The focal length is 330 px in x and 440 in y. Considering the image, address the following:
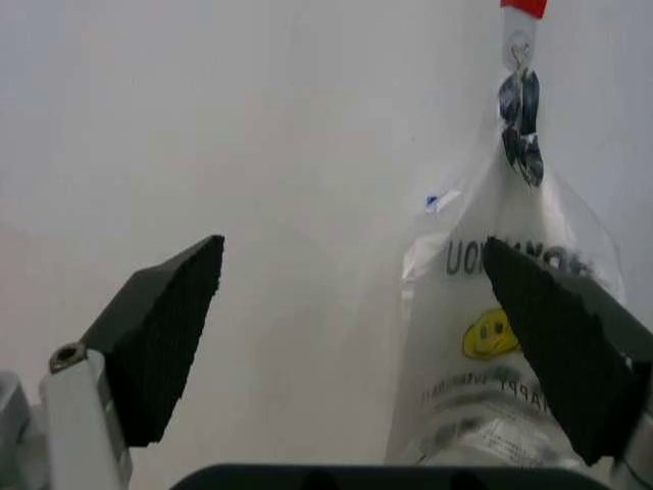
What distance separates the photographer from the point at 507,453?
0.476m

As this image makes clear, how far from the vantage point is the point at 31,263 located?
1.314ft

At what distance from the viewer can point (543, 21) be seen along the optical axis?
407mm

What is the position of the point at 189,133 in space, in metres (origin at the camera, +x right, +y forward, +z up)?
(-0.162, 0.394, 0.103)

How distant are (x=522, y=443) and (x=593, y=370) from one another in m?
0.479

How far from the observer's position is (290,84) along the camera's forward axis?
1.297 ft

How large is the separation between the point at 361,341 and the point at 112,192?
34.5cm

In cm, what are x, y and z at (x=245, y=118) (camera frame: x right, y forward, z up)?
(-9.5, 39.7, 11.6)

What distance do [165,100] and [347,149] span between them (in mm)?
221

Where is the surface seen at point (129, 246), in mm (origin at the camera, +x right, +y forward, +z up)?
(-243, 408, 1)

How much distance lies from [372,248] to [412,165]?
9.4 centimetres

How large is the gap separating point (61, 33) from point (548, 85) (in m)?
0.587

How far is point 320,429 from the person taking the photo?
1.523 feet

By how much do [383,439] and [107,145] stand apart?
0.463 m

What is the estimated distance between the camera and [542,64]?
414 mm

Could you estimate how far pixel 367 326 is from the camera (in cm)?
44.7

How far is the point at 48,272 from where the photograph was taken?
1.326 feet

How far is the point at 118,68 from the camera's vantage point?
37.7 cm
